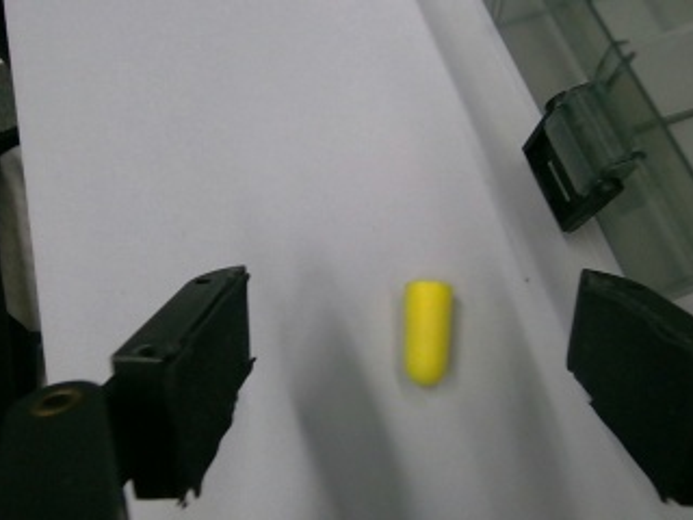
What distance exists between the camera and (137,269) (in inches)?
5.44

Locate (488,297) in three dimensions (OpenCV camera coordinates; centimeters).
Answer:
(3.8, 1.0, 12.4)

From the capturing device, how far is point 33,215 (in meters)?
0.147

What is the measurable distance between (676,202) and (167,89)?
5.75 inches

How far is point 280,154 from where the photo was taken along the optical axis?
14.3 cm

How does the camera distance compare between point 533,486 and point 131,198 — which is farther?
point 131,198

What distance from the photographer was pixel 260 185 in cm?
14.1

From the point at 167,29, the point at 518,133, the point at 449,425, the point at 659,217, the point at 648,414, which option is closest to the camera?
the point at 648,414

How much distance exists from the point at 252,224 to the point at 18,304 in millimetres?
133

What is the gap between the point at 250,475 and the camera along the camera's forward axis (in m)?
0.118

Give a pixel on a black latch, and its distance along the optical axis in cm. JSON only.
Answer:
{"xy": [579, 159], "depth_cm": 10.4}

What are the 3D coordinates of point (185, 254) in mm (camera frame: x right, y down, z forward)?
(-46, -2, 138)

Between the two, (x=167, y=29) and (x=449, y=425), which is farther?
(x=167, y=29)

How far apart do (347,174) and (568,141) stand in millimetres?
60

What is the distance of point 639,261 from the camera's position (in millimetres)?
110

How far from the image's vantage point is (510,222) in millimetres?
129

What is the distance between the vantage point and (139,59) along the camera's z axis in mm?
160

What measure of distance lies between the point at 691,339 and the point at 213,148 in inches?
5.13
